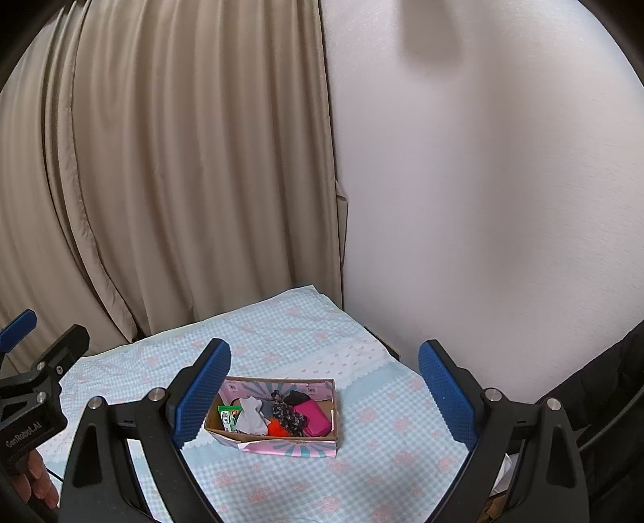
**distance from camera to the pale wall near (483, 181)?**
0.469m

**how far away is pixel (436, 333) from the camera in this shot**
0.749m

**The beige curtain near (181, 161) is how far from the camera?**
0.728m

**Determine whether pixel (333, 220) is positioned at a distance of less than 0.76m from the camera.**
no

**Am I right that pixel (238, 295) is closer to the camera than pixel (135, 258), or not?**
no

